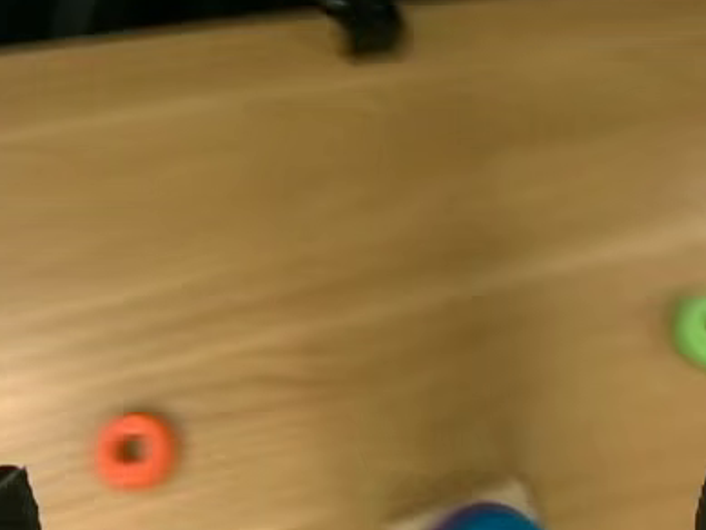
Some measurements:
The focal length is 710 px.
Between the spot at (x=11, y=521) and the spot at (x=66, y=66), the object deeper in the scene is the spot at (x=66, y=66).
Looking through the camera, the spot at (x=454, y=13) is about 55 centimeters away.
From where the picture was taken, the spot at (x=323, y=407) is about 43 centimeters away.
Taking depth into account, the spot at (x=454, y=13) and the spot at (x=11, y=521) are 54 centimeters apart.
The camera sees the spot at (x=641, y=445) at a depth of 45 centimeters.
